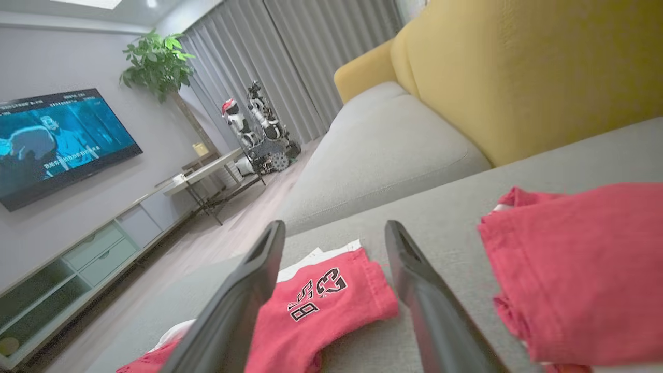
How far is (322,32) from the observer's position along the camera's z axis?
3129 millimetres

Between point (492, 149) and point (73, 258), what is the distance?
7.797 feet

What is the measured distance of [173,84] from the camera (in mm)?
2971

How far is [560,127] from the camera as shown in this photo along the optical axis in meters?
0.42

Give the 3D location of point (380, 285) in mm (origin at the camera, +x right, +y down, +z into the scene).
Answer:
(45, 73, 237)

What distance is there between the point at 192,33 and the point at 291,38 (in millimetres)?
1367

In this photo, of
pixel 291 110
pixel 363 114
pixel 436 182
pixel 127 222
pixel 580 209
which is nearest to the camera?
pixel 580 209

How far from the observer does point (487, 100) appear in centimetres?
48.2

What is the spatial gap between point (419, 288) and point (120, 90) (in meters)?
3.56

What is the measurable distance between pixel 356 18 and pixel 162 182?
9.493 ft

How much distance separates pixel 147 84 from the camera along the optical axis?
2842 mm

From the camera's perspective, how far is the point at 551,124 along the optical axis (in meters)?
0.42

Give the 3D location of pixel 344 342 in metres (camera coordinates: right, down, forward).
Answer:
(0.011, 0.121, 0.229)

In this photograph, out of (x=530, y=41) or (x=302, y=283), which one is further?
(x=530, y=41)

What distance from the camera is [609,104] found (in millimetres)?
386

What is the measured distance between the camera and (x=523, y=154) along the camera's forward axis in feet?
1.54

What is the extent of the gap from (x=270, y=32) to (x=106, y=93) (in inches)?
77.29

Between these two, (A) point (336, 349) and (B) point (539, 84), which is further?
(B) point (539, 84)

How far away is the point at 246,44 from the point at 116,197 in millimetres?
2436

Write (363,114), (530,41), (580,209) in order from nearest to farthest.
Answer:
(580,209), (530,41), (363,114)

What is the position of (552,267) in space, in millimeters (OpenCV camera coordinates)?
(143, 39, 162)

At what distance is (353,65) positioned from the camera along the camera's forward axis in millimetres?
2542

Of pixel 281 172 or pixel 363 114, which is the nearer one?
pixel 363 114
